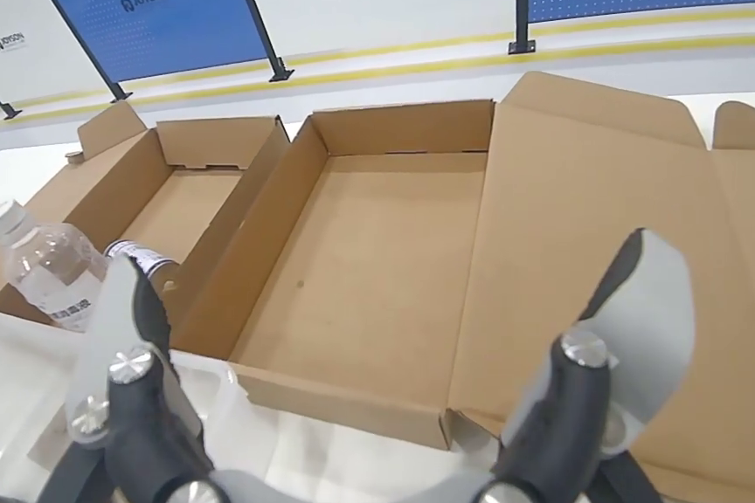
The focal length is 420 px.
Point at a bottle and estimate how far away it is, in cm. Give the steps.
Position in the image: (51, 263)
Edge pixels: (19, 290), (69, 225)
Apparent size = √((69 − 19)² + (290 − 225)²) = 82 px
Physical size ≈ 6.2 cm
Depth = focal length × physical size / apparent size = 420 × 6.2 / 82 = 31.8 cm
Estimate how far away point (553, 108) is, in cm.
40.5
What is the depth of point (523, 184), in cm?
34.3
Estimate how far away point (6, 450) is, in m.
0.37
